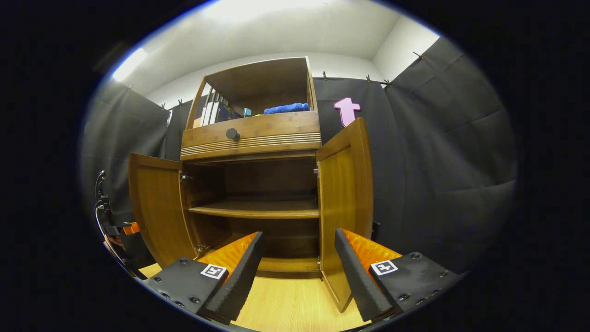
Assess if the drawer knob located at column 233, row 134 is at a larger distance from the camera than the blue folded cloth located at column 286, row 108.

no

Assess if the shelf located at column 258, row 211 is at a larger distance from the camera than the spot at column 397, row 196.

no

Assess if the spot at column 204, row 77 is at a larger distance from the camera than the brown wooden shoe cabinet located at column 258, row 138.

yes

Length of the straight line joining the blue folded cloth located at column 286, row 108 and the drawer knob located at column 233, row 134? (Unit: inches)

9.0 in or so.

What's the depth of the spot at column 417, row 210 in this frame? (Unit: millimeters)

It's 710 mm away.

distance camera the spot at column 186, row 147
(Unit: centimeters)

The camera is 47.5 cm from the spot at column 186, row 147.

